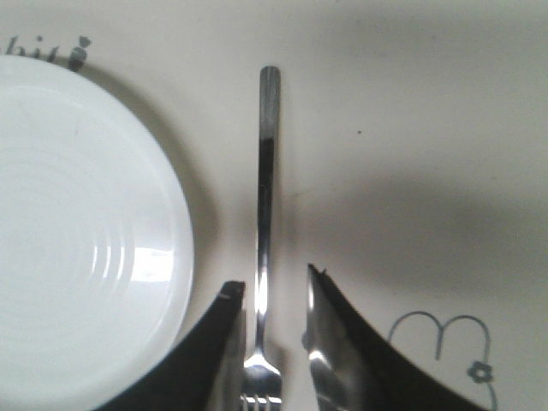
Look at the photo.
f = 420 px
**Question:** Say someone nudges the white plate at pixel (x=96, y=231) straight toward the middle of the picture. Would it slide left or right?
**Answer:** right

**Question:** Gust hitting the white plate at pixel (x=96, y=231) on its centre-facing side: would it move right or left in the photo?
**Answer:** left

